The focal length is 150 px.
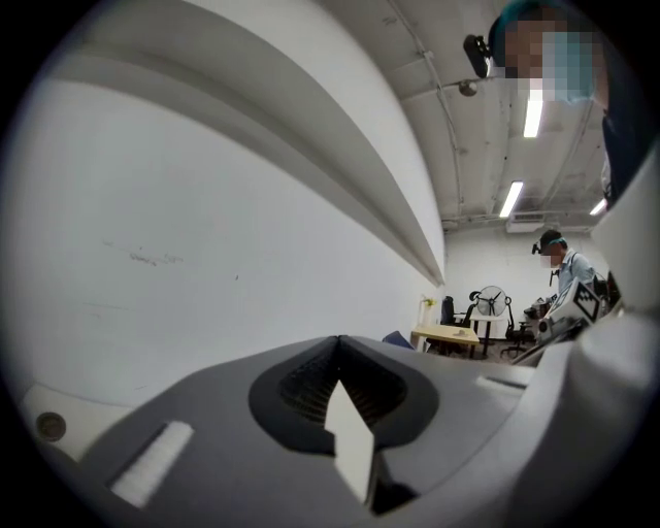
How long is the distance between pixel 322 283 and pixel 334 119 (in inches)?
18.35

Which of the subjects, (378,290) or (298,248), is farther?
(378,290)

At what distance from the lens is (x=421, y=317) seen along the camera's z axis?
1.504 metres

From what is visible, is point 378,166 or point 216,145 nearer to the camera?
point 216,145

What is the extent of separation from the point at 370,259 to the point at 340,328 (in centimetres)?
33.5

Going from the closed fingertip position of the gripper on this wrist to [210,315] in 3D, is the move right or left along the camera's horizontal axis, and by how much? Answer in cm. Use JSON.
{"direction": "left", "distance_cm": 23.6}

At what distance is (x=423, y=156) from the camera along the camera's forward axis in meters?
1.622

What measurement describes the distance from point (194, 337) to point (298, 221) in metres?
0.354

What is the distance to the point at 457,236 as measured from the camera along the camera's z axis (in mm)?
3552

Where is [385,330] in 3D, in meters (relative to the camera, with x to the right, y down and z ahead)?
(0.299, 0.383, 0.811)

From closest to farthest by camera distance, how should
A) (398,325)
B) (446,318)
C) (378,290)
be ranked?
(378,290), (398,325), (446,318)

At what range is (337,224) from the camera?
52.6cm

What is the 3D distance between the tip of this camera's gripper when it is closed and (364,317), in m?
0.580

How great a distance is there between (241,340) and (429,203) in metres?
1.801

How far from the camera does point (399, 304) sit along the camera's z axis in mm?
999

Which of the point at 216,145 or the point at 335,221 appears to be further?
the point at 335,221

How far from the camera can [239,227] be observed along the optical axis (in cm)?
29.0

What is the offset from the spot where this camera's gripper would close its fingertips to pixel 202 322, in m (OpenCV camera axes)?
(-0.247, 0.057, 0.118)

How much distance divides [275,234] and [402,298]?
993mm

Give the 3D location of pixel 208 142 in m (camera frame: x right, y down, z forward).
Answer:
(-0.256, -0.250, 0.223)

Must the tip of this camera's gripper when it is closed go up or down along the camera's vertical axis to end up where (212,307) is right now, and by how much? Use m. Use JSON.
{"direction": "down", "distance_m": 0.032}

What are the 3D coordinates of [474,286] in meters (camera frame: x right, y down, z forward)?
(3.495, 0.573, 2.995)

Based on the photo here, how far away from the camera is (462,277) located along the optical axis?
3251 mm

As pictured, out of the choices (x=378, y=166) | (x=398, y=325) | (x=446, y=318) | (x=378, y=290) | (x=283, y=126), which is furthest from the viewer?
(x=446, y=318)

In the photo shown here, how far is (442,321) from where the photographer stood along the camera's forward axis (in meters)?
2.903

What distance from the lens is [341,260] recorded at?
0.536 meters

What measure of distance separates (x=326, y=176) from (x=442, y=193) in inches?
122.23
